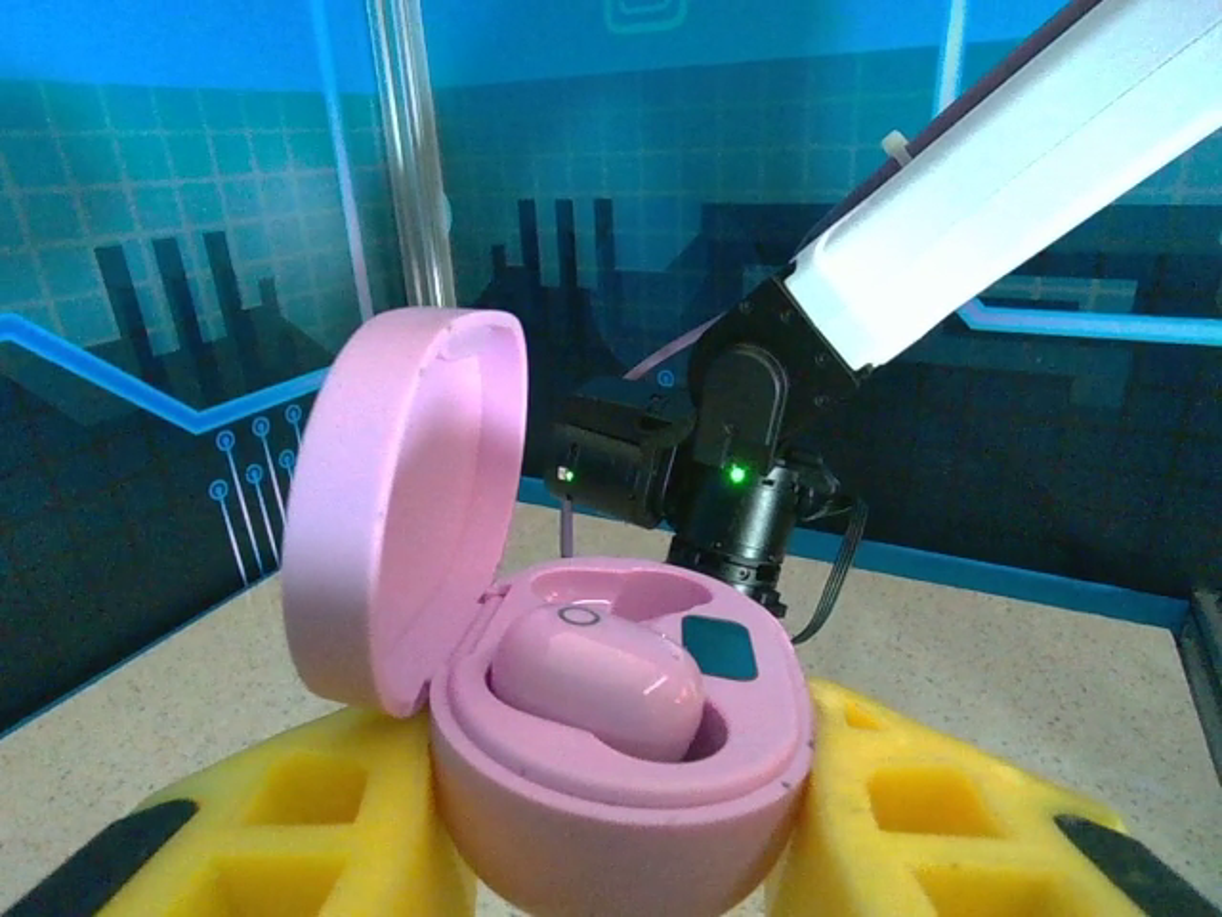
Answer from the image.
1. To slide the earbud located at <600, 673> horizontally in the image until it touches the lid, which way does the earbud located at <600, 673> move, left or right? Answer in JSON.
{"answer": "left"}
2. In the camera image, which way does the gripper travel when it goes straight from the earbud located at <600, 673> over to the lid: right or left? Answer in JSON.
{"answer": "left"}
